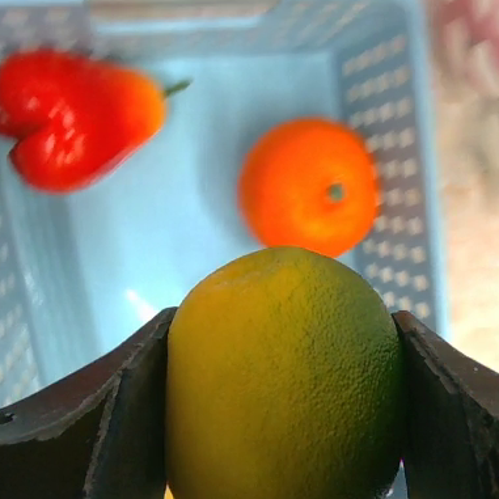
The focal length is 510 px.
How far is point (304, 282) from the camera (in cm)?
11.5
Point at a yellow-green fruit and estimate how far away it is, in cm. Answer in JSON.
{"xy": [286, 405], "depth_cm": 10.1}
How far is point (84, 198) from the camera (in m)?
0.267
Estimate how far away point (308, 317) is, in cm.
10.9
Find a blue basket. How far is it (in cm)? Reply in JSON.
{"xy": [56, 277], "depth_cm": 26.8}
